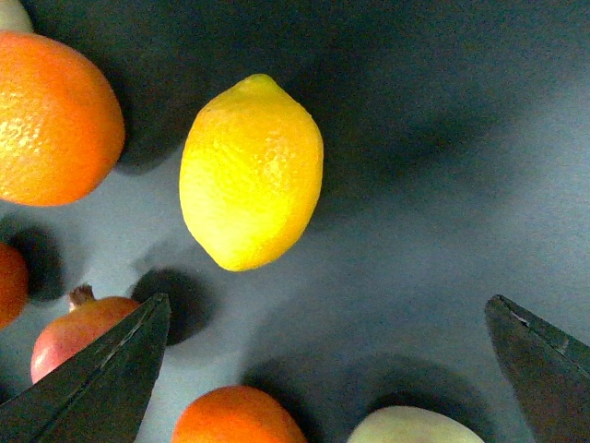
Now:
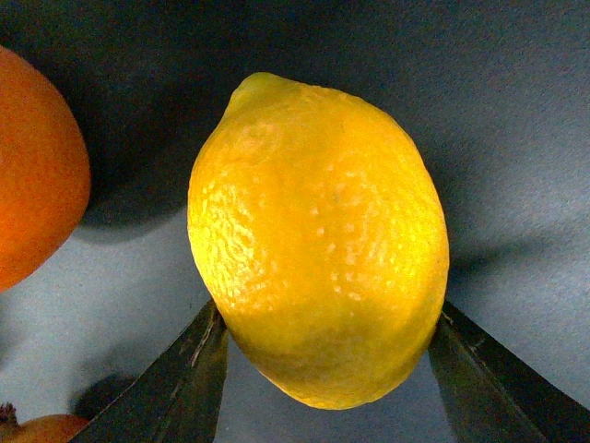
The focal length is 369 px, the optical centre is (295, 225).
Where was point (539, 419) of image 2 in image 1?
on the gripper
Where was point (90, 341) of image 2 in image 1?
[136, 246]
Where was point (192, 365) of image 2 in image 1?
on the gripper
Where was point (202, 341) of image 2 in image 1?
on the gripper
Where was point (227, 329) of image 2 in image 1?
on the gripper
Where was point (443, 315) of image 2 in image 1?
on the gripper
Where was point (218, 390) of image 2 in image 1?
on the gripper
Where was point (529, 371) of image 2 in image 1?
on the gripper
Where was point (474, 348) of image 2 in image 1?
on the gripper
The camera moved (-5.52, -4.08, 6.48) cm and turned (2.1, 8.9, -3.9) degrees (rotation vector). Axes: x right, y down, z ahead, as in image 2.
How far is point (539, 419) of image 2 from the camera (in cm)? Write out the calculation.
In image 1: it moves with the camera, so can't triangulate
Depth ≈ 6.0 cm
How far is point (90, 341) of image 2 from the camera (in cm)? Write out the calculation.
In image 1: (136, 246)
Lens distortion: small
Corrected for the turn = (136, 246) rotated by (-2.1, -8.9, 3.9) degrees = (60, 248)
Shift in y = 248 - 341 = -93 px
Pixels from centre = 248 - 225 = 23 px
Depth = (focal length * move down - pixels from centre * move ahead) / shift = (369 * (-4.08) - 23 * 6.48) / (-93) = (-1505.52 - 149.04) / (-93) = -1654.56 / (-93) = 17.8 cm
